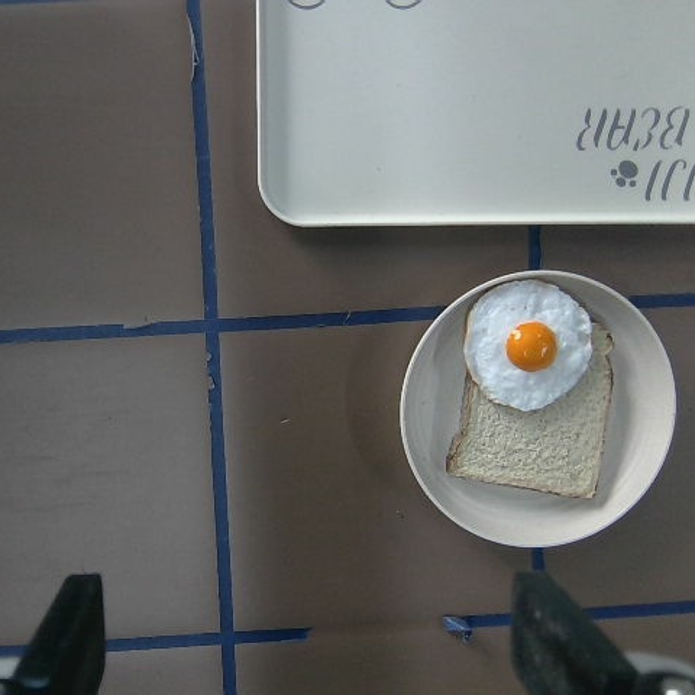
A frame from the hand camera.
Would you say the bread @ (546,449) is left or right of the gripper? right
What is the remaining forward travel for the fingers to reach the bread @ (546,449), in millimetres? 323 mm
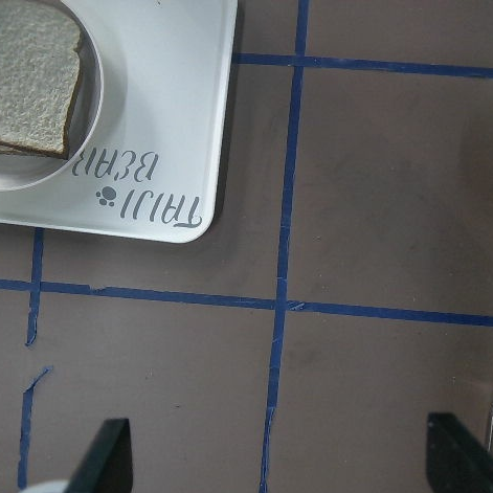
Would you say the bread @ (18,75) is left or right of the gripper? left
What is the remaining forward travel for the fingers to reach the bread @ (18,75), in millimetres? 304 mm
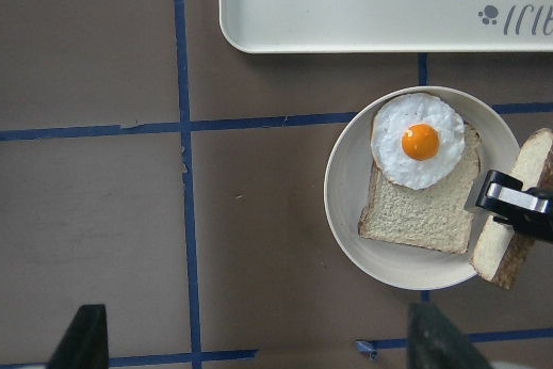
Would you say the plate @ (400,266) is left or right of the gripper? right
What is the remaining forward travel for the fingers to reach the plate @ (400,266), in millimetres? 329 mm
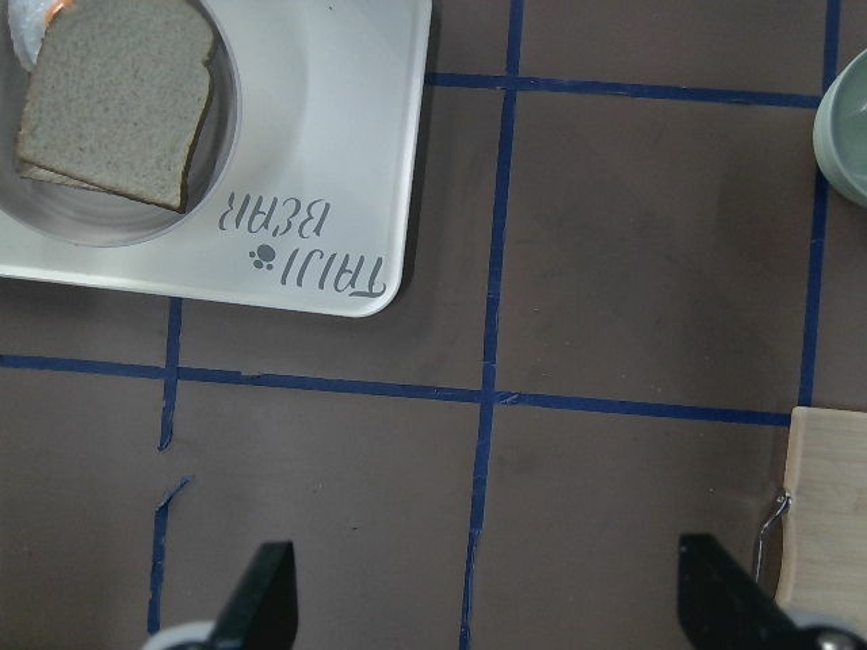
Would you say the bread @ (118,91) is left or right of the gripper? left
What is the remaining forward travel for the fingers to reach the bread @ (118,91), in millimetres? 273 mm
